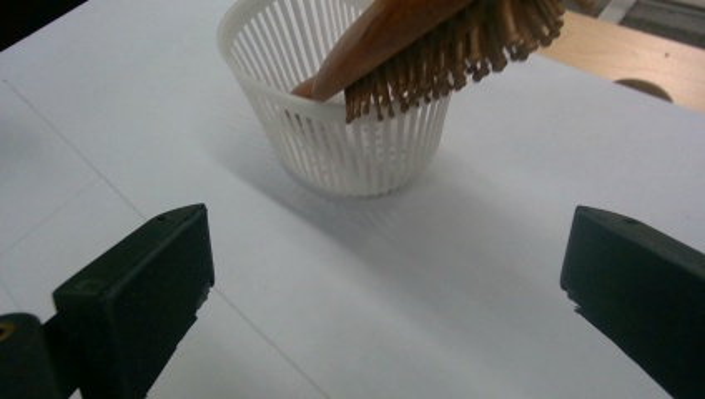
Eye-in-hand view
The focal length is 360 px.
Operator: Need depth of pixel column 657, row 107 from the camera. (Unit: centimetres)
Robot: Approx. 26.2 cm.
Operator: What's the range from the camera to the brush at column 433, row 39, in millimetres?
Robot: Approx. 108 mm.
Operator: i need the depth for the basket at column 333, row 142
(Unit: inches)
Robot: Approx. 7.6 in.
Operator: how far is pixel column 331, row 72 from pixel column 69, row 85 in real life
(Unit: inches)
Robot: Approx. 13.3 in.
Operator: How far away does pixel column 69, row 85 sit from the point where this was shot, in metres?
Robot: Approx. 0.346 m.
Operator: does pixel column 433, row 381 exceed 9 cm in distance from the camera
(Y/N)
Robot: Y.
